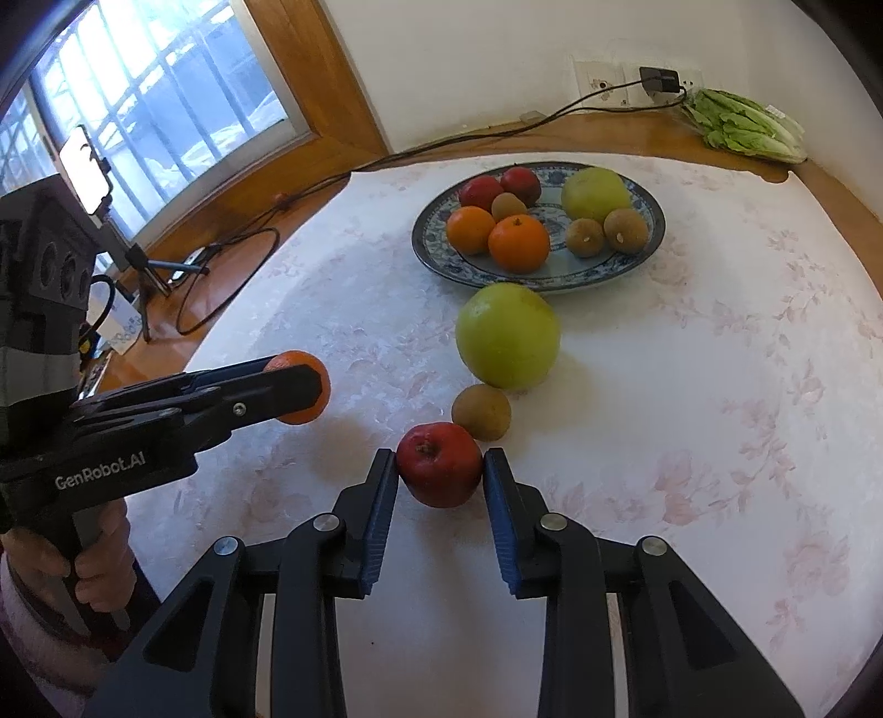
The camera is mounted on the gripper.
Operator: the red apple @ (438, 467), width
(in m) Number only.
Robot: 0.029
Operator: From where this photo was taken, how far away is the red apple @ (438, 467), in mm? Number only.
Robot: 106
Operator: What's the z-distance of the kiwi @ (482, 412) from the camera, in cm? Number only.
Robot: 13.2
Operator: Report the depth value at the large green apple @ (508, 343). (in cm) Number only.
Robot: 12.7
